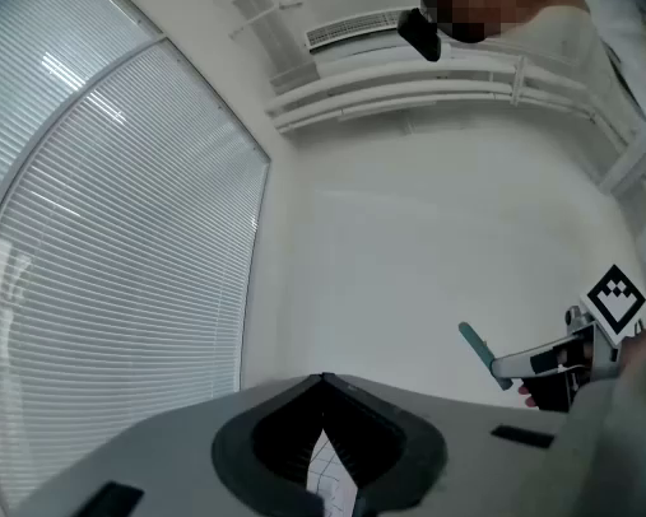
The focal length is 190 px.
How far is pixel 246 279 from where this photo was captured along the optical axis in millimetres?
1023

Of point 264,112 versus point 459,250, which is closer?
point 459,250

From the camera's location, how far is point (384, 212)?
1.216 metres

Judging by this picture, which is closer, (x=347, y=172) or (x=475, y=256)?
(x=475, y=256)

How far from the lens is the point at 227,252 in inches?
36.34

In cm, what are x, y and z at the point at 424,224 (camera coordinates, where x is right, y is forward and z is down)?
(61.2, 109.5, -21.4)

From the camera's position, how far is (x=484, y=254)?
91.3 cm

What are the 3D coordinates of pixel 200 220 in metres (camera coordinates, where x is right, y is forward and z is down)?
(-0.557, 0.794, -0.185)

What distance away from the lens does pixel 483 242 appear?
0.936 m

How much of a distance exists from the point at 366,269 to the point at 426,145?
1.100 m

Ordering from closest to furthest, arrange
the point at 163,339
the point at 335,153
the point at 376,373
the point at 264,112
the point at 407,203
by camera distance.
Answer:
the point at 163,339, the point at 376,373, the point at 407,203, the point at 264,112, the point at 335,153

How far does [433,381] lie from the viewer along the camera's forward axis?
0.769m

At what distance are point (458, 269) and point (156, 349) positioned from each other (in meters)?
1.436

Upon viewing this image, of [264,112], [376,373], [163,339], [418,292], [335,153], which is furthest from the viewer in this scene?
[335,153]

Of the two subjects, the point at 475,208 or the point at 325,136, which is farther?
the point at 325,136

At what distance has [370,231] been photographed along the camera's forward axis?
120.0 centimetres

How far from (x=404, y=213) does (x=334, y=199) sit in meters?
0.500

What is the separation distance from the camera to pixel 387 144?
1424 millimetres

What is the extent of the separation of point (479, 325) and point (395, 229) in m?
0.713

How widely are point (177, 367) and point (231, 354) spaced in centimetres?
29.6

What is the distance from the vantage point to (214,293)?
816 millimetres

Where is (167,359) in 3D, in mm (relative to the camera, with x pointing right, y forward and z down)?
(-584, 532, 364)

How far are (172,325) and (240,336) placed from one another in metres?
0.374
